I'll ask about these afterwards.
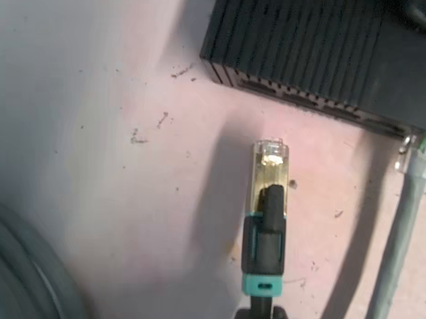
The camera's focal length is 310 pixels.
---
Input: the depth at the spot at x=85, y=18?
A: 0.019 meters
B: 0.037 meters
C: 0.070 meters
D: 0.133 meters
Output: D
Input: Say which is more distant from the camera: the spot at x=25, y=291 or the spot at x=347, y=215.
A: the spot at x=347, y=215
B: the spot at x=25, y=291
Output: B
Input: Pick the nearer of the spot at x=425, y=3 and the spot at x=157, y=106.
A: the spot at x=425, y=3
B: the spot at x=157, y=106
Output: A
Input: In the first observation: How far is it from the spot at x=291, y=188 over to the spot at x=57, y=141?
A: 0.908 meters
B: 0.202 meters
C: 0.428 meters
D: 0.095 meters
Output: D
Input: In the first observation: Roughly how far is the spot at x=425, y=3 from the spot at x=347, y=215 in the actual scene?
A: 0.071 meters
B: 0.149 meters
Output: A
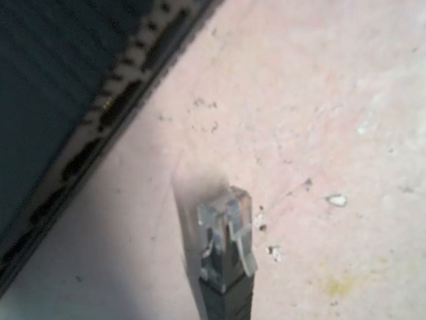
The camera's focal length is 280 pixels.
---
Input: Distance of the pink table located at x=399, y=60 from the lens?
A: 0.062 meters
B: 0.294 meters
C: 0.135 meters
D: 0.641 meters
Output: A
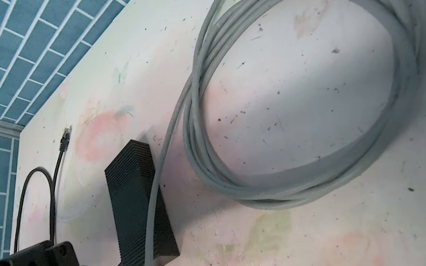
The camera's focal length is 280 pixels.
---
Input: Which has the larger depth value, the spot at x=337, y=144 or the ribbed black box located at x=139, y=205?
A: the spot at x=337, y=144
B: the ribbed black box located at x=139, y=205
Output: B
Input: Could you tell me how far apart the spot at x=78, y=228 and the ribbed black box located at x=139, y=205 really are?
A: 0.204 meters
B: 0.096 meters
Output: A
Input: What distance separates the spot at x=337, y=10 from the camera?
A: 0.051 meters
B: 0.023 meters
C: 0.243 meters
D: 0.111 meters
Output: C
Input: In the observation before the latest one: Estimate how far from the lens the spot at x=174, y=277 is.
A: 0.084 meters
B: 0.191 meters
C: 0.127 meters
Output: A
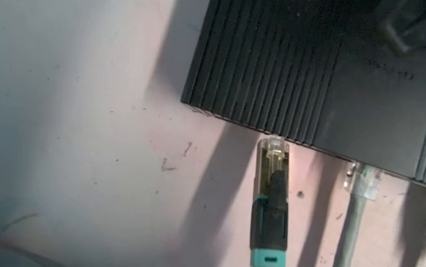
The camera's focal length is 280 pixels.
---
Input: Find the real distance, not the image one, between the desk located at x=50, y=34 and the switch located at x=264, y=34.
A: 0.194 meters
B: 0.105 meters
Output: B
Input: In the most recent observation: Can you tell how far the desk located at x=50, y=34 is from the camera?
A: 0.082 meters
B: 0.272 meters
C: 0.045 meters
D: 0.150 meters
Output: D
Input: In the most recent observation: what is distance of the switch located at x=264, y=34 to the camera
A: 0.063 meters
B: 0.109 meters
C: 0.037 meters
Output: B
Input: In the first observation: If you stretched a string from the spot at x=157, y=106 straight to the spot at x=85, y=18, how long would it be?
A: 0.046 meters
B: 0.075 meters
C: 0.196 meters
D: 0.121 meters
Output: A
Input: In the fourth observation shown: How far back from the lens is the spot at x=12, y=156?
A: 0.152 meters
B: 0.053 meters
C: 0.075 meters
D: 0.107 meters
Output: A
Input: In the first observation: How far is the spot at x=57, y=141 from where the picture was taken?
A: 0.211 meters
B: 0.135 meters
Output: B
